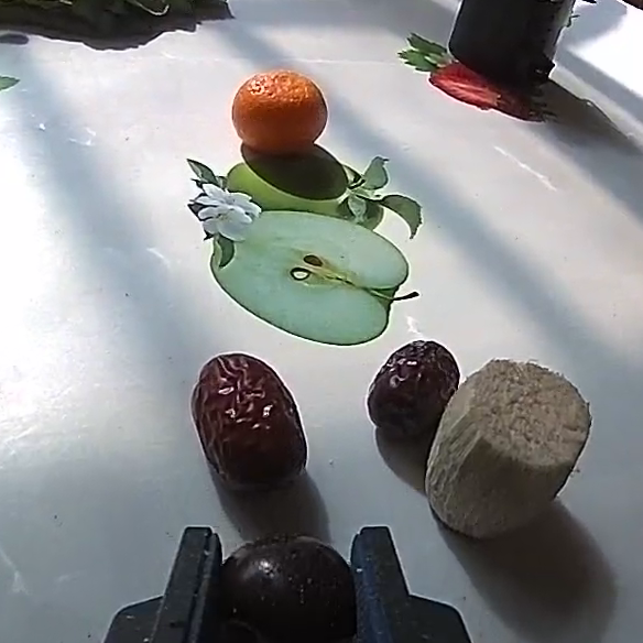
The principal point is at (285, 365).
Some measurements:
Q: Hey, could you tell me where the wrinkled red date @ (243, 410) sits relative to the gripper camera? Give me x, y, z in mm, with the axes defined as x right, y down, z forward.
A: -8, 8, 135
